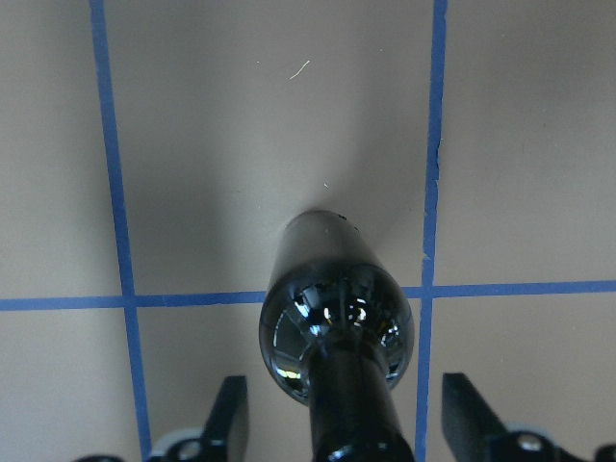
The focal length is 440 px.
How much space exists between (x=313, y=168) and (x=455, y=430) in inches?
9.12

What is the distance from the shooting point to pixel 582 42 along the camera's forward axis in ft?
1.061

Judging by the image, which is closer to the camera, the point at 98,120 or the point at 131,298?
the point at 98,120

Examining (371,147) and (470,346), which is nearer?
(371,147)

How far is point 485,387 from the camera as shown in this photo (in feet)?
1.263

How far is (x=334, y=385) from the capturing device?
0.494ft

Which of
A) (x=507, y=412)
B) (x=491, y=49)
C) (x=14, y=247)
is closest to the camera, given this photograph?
(x=491, y=49)

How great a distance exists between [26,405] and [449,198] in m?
0.394

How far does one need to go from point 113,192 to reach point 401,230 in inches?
8.85

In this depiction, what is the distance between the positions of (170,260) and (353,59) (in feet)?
0.680

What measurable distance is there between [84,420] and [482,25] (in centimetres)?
45.1

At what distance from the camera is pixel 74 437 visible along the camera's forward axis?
38.6 cm

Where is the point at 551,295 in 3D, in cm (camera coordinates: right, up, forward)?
(19.6, -5.5, 36.7)

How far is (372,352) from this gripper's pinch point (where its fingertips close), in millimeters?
22

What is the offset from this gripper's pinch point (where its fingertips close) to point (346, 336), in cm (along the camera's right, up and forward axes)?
(0.2, 1.6, 2.0)

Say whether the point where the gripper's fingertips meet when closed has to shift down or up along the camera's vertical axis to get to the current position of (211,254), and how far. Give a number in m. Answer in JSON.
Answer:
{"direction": "up", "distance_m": 0.039}

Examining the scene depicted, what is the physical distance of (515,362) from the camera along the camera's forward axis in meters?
0.380

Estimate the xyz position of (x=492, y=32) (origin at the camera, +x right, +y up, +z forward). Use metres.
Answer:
(0.129, 0.142, 0.320)

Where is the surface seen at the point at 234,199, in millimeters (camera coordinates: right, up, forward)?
(-61, 22, 343)

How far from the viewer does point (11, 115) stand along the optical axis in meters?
0.324

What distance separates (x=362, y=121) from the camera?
0.332 m

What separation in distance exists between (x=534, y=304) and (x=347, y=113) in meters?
0.221

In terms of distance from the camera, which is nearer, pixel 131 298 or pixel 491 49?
pixel 491 49

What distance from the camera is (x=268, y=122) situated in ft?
1.084

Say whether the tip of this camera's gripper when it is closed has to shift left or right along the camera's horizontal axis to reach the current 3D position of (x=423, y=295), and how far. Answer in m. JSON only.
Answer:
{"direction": "right", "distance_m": 0.080}

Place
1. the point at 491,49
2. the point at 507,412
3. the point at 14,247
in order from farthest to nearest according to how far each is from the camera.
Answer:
the point at 507,412
the point at 14,247
the point at 491,49

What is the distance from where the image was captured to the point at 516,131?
337 millimetres
